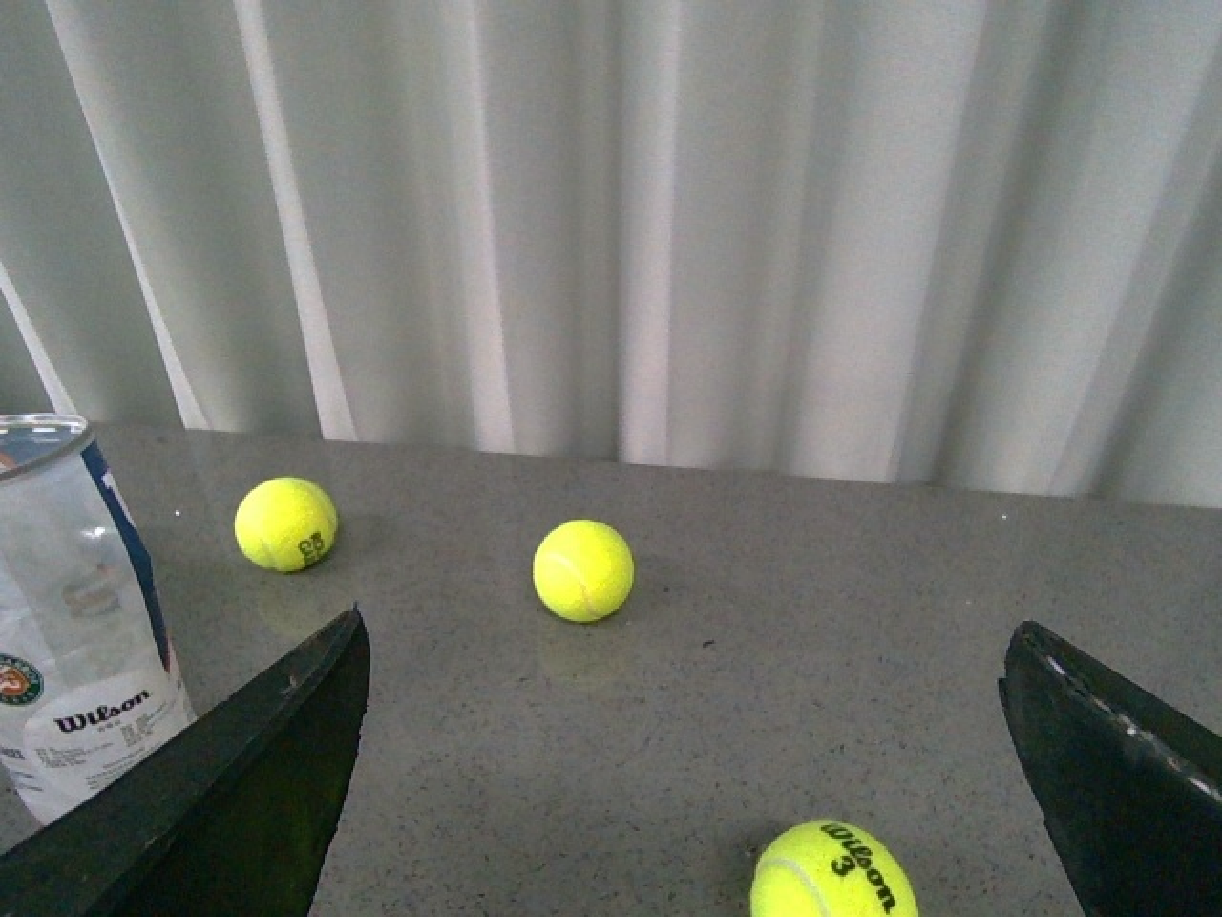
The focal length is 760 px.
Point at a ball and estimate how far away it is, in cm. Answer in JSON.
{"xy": [837, 874], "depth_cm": 30.0}
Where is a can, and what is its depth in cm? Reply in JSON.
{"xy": [75, 614], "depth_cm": 28.9}
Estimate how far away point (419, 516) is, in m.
0.641
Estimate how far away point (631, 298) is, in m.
0.649
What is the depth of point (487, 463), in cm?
72.6
